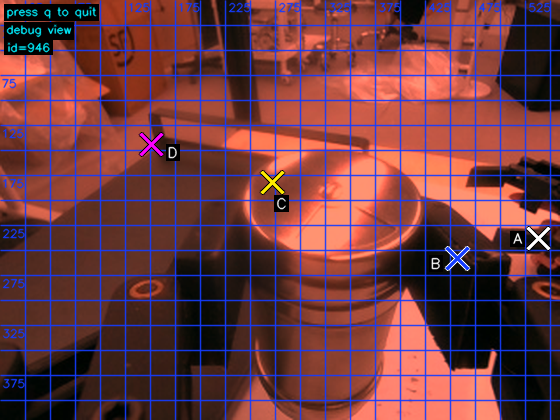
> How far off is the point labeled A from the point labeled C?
Approximately 0.320 m.
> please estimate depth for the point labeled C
The point labeled C sits about 0.079 m away.
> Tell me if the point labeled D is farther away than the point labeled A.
Yes
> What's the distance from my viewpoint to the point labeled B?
Its depth is about 0.072 m.
